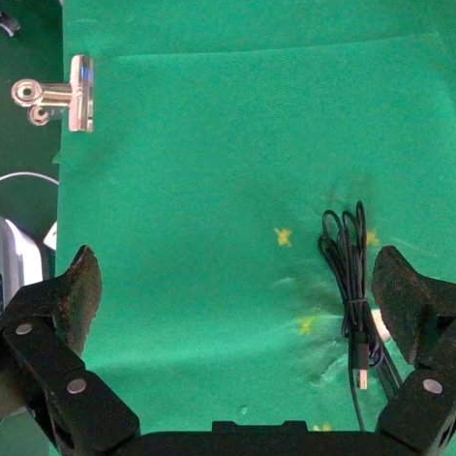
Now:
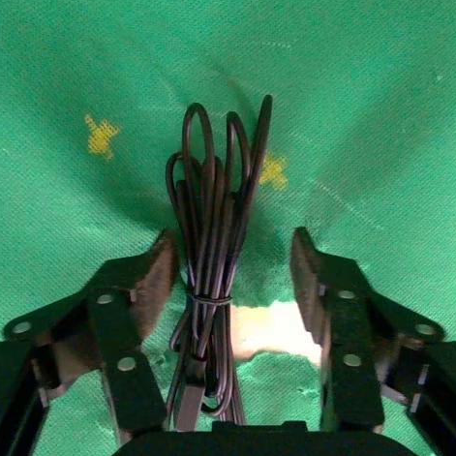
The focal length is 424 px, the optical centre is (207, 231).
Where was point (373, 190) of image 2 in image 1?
[426, 237]
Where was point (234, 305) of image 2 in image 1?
[370, 309]
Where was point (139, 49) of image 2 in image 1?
[293, 194]
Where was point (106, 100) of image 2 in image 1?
[282, 218]
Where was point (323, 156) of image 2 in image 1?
[394, 225]
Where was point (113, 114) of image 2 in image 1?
[287, 225]
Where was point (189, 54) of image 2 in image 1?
[315, 192]
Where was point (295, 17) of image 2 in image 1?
[360, 166]
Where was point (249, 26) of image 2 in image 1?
[340, 174]
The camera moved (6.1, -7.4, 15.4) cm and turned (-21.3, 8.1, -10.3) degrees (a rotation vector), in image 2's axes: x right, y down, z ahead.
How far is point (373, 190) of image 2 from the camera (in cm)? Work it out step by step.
In image 1: (426, 237)
Lens distortion: small
Without the rotation = (426, 237) rotated by (21.3, -8.1, 10.3) degrees = (373, 113)
Shift in y = 113 - 190 = -77 px
Pixels from centre = 113 - 231 = -118 px
Depth = (focal length × move down - pixels from centre × move ahead) / shift = (424 × (-7.4) - (-118) × 15.4) / (-77) = (-3137.6 - (-1817.2)) / (-77) = -1320.4 / (-77) = 17.1 cm
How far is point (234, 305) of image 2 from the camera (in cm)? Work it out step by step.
In image 1: (370, 309)
Lens distortion: small
Without the rotation = (370, 309) rotated by (21.3, -8.1, 10.3) degrees = (301, 172)
Shift in y = 172 - 305 = -133 px
Pixels from centre = 172 - 231 = -59 px
Depth = (focal length × move down - pixels from centre × move ahead) / shift = (424 × (-7.4) - (-59) × 15.4) / (-133) = (-3137.6 - (-908.6)) / (-133) = -2229 / (-133) = 16.8 cm
